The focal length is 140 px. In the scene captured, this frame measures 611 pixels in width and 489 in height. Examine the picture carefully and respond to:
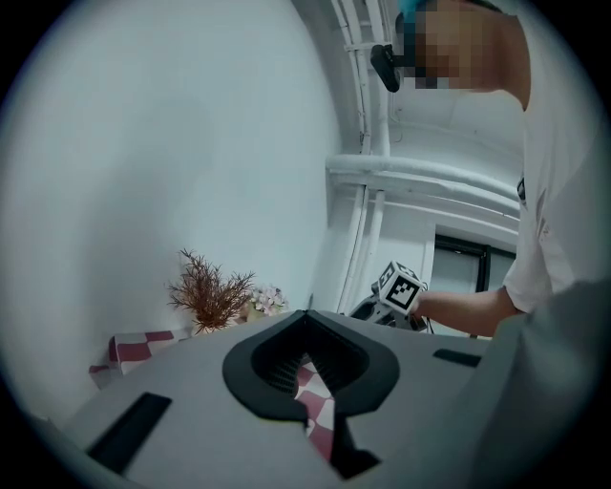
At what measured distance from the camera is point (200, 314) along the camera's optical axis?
1.100 ft

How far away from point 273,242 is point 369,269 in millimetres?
882

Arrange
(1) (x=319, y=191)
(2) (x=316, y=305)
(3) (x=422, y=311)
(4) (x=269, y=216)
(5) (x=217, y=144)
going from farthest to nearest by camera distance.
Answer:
(2) (x=316, y=305) > (1) (x=319, y=191) > (4) (x=269, y=216) > (5) (x=217, y=144) > (3) (x=422, y=311)

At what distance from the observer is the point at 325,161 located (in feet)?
3.918

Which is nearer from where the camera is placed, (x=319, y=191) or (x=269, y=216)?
(x=269, y=216)

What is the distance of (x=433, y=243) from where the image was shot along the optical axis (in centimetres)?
118.5

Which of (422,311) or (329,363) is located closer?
(329,363)

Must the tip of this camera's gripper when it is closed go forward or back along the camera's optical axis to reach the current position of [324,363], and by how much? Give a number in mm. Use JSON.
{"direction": "back", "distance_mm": 30}

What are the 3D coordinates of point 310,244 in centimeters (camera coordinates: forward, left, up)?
(125.4, -5.4, -1.8)

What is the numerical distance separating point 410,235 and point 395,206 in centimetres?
35.1

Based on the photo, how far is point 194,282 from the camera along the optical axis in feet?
1.175

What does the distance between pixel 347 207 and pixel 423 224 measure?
2.843ft

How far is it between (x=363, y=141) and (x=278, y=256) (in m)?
1.630

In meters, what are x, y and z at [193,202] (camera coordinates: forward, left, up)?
(0.352, 0.325, 0.117)

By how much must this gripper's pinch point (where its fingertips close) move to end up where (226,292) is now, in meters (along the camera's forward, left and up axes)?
(0.291, 0.248, -0.101)

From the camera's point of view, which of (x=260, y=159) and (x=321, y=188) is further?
(x=321, y=188)

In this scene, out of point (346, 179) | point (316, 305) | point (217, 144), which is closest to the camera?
point (217, 144)

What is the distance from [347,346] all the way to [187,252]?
47.8 cm

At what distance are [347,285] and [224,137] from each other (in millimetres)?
1290

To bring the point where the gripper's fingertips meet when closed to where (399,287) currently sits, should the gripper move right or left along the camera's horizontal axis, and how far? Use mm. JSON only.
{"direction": "right", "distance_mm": 168}

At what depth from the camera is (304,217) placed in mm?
1033

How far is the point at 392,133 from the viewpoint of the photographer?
141.9 cm

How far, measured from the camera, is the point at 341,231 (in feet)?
5.204

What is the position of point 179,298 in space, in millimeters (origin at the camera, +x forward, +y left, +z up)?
(337, 373, -167)

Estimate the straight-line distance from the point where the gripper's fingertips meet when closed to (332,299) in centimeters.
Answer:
125.0

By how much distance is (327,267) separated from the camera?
1.548m

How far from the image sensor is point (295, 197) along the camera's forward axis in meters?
0.868
